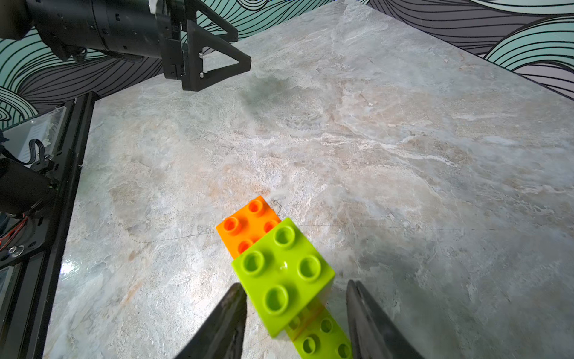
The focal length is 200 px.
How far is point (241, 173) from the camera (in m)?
0.289
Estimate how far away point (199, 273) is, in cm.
22.8
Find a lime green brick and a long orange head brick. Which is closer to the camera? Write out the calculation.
Lime green brick: pixel (284, 272), depth ≈ 8.2 cm
Long orange head brick: pixel (250, 223), depth ≈ 10.7 cm
Comparison: 8.2 < 10.7
Closer to the camera: lime green brick
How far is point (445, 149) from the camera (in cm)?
25.5
